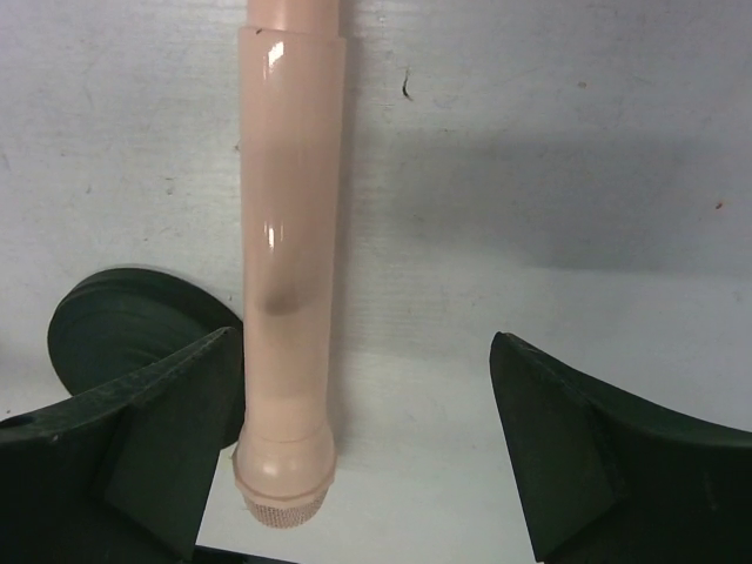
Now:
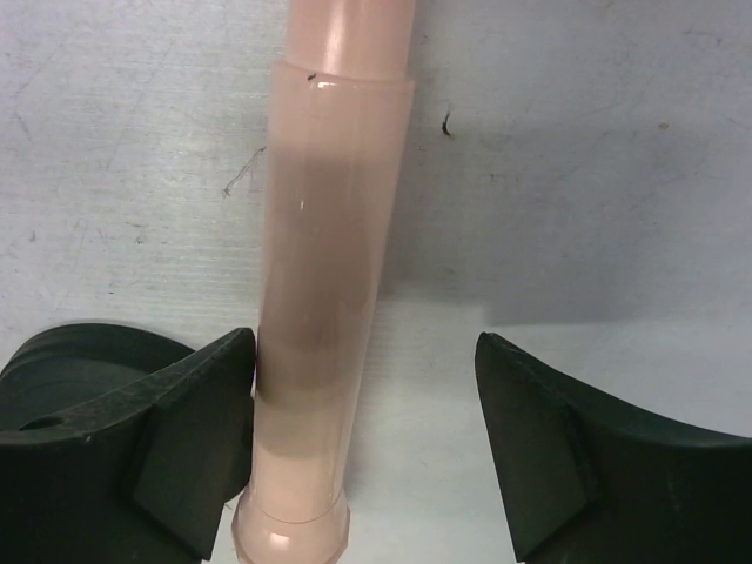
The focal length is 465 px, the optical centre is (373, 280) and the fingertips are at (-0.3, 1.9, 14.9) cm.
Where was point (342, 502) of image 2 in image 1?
[327, 434]
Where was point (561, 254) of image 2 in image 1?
[511, 201]
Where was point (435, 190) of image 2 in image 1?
[401, 146]
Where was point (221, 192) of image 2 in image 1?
[232, 148]
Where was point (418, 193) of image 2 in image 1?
[387, 148]
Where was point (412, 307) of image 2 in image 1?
[388, 252]
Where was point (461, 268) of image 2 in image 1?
[426, 215]
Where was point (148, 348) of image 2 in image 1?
[172, 287]
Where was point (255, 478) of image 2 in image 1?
[250, 416]
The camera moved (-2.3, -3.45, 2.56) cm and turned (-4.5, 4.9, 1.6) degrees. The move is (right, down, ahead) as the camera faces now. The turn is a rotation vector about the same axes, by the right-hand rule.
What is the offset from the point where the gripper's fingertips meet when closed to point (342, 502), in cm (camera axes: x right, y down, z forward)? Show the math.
Match in image 1: (327, 434)
Lens distortion: small
Corrected for the turn = (327, 434) rotated by (4.5, -4.9, -1.6) degrees = (292, 398)
Disparity in y = 398 - 502 = -104 px
Pixels from centre = 398 - 280 = 118 px
Depth = (focal length * move down - pixels from centre * move ahead) / disparity = (465 * (-3.45) - 118 * 2.56) / (-104) = (-1604.25 - 302.08) / (-104) = -1906.33 / (-104) = 18.3 cm
Right of the camera = (x - centre x) * depth / focal length = (342 - 373) * 18.3 / 465 = -1.2 cm
Down from the camera = (y - centre y) * depth / focal length = (502 - 280) * 18.3 / 465 = 8.7 cm
From the fingertips = (right, down, depth) - fingertips = (-1.2, 8.7, 18.3) - (-0.3, 1.9, 14.9) = (-0.9, 6.8, 3.4) cm
Is that point where the fingertips would close? no
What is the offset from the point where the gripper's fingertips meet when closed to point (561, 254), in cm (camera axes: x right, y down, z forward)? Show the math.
Match in image 1: (511, 201)
Lens distortion: small
Corrected for the turn = (511, 201) rotated by (4.5, -4.9, -1.6) degrees = (468, 162)
Disparity in x = 468 - 561 = -93 px
Pixels from centre = 468 - 373 = 95 px
Depth = (focal length * move right - pixels from centre * move ahead) / disparity = (465 * (-2.3) - 95 * 2.56) / (-93) = (-1069.5 - 243.2) / (-93) = -1312.7 / (-93) = 14.1 cm
Right of the camera = (x - centre x) * depth / focal length = (561 - 373) * 14.1 / 465 = 5.7 cm
Down from the camera = (y - centre y) * depth / focal length = (254 - 280) * 14.1 / 465 = -0.8 cm
From the fingertips = (right, down, depth) - fingertips = (5.7, -0.8, 14.1) - (-0.3, 1.9, 14.9) = (6.0, -2.7, -0.8) cm
Is that point where the fingertips would close? no
